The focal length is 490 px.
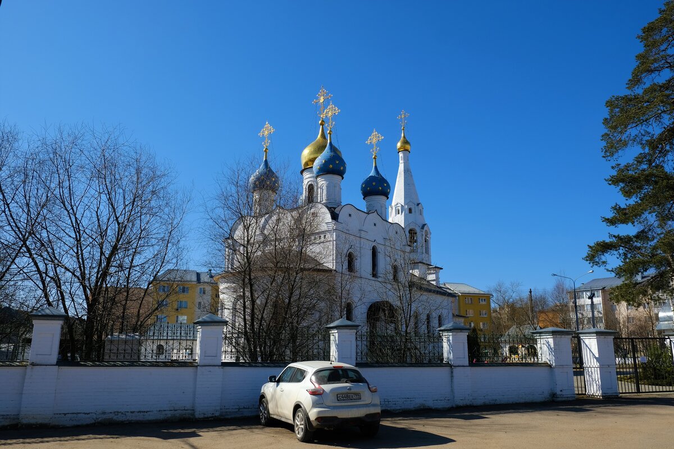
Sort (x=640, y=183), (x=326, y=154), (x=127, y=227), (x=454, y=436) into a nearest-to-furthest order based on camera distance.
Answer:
(x=454, y=436) → (x=127, y=227) → (x=640, y=183) → (x=326, y=154)

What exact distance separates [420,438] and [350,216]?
2140 cm

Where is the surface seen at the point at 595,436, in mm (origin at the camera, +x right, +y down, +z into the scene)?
(4410, 3633, 8391)

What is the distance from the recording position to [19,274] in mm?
12602

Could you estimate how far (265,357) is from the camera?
14.5m

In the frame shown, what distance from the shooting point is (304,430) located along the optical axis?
25.1ft

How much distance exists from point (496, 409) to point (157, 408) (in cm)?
780

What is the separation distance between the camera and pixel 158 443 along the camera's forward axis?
772 centimetres

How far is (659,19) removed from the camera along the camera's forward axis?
16.5 meters

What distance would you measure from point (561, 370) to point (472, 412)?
3818mm

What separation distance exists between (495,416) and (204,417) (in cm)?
628

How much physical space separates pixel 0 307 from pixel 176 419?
7145 mm

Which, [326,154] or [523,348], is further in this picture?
[326,154]

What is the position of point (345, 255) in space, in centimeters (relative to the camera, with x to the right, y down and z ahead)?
(48, 169, 2717)

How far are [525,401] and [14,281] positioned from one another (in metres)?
13.9

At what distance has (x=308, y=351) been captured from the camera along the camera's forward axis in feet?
47.3

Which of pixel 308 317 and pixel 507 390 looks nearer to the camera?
pixel 507 390

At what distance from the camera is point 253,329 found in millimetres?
15148

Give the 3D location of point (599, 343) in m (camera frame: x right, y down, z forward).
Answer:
(7.67, 3.49, 14.34)

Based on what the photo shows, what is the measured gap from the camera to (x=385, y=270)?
28.4m

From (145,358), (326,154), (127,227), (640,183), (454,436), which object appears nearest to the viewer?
(454,436)

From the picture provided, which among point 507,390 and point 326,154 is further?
point 326,154

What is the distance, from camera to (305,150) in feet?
111
